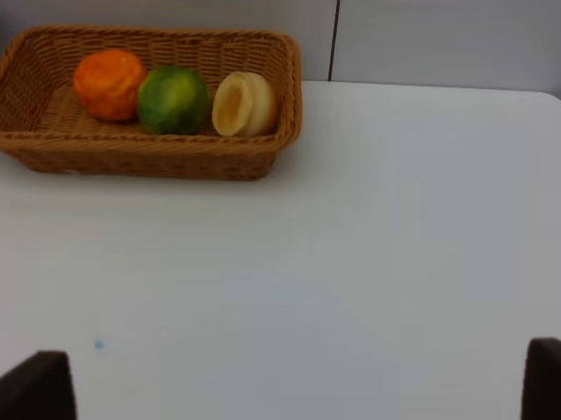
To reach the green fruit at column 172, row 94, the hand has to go left.
